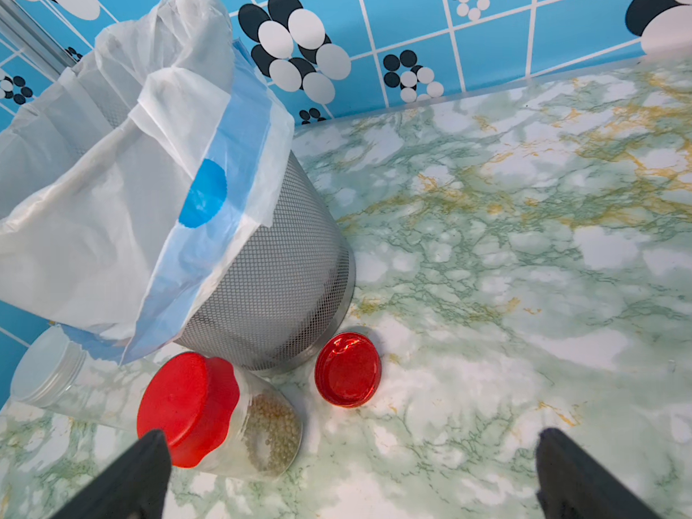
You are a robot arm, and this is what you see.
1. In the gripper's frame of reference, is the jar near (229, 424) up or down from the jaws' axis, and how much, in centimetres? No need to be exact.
down 15
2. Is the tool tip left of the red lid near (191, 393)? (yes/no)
no
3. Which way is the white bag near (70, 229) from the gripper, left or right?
left
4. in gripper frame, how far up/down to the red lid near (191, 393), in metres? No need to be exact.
down 0.12
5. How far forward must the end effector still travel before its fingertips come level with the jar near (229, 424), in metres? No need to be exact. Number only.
0.12
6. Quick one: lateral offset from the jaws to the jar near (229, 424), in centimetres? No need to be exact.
left 8
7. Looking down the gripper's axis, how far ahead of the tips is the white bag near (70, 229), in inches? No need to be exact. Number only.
4
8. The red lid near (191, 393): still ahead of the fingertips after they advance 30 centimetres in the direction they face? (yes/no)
no
